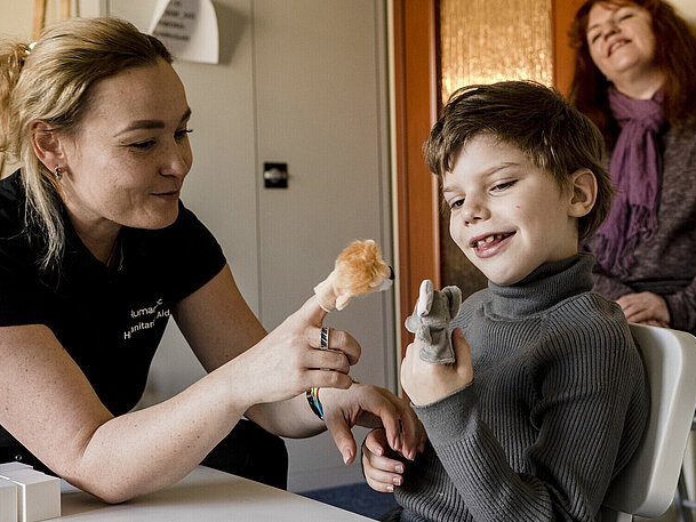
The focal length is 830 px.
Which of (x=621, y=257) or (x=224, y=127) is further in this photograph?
(x=224, y=127)

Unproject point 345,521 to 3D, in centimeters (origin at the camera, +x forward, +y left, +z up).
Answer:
(83, 0, -26)

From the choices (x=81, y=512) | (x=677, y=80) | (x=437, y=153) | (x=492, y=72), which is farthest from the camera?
(x=492, y=72)

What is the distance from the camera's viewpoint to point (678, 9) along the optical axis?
2410 millimetres

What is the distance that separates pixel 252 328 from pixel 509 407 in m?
0.63

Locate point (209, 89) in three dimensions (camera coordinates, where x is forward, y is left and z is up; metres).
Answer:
(3.10, 0.52, 0.65)

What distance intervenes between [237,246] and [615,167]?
1447 mm

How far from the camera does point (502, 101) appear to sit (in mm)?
1109

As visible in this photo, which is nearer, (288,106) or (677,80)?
(677,80)

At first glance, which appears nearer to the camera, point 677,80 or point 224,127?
point 677,80

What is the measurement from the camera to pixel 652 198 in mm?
2277

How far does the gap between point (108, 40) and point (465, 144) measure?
58cm

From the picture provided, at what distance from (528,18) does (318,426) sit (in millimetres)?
2073

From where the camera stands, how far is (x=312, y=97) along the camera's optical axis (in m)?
3.36

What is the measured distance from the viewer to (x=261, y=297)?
3.22m

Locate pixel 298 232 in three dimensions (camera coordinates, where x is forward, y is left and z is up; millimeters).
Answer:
(3331, 199, 115)

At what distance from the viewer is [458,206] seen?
1.12 metres

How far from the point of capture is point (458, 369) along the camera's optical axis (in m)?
0.88

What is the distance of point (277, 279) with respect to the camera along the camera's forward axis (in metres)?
3.27

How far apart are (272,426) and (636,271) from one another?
1.32 meters

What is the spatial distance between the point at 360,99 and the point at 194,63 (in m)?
0.75

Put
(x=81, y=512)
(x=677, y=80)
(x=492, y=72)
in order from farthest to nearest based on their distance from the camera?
(x=492, y=72) → (x=677, y=80) → (x=81, y=512)

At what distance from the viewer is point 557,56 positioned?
110 inches
